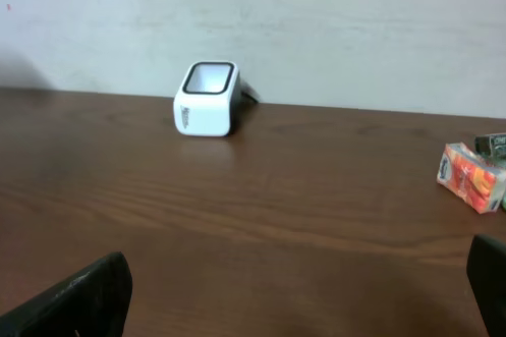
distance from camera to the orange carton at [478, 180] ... 34.8 cm
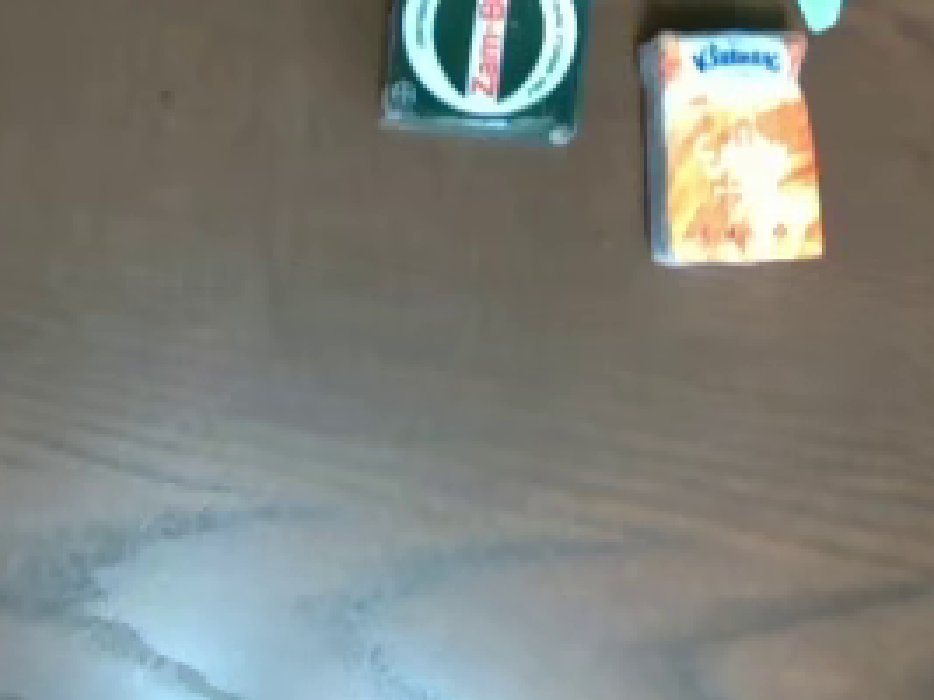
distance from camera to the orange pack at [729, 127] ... 35.7 cm
